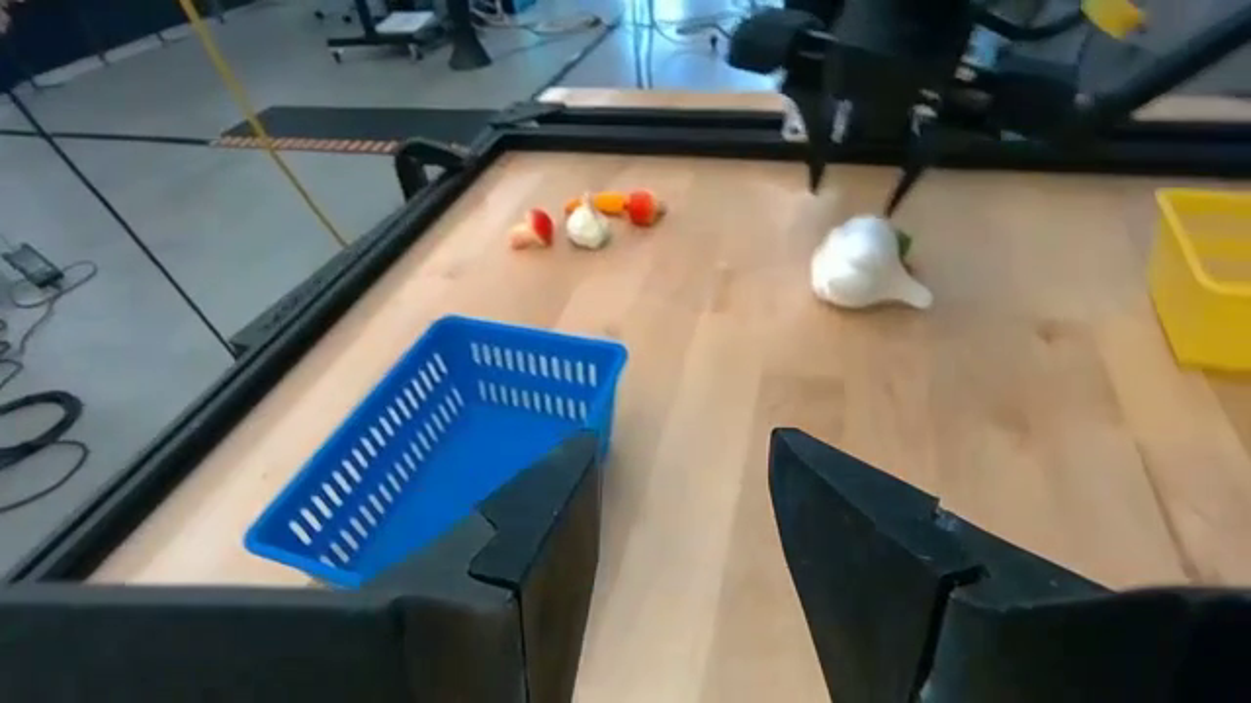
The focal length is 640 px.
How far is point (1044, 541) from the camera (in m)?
0.278
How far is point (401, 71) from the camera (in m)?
3.663
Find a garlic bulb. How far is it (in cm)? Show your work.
Pixel: (862, 276)
Edges: (871, 217), (871, 303)
Apparent size = 303 − 217 = 86 px
Real size ≈ 5.3 cm
Distance from the camera = focal length × real size ÷ apparent size = 640 × 5.3 ÷ 86 = 39.4 cm
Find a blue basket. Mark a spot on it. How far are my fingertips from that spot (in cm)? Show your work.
Where the fingertips would meet: pixel (689, 468), depth ≈ 11.0 cm
Blue basket: pixel (493, 389), depth ≈ 35.9 cm
Forward = object depth − fingertip depth = 35.9 − 11.0 = 24.9 cm
Right of the fingertips ≈ -8.8 cm
Down from the fingertips ≈ -0.1 cm
Total distance = √(forward² + right² + down²) = √(24.9² + (-8.8)² + (-0.1)²) = 26.4 cm
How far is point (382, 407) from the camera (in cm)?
30.8
